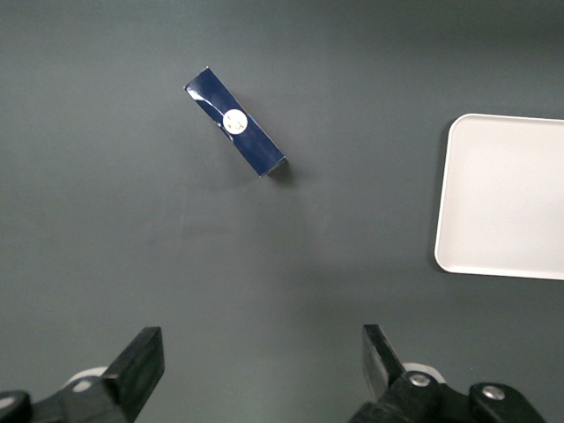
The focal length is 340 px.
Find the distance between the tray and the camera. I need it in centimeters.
About 57.4 cm

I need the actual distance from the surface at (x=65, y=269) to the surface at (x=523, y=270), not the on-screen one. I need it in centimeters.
About 80.3 cm

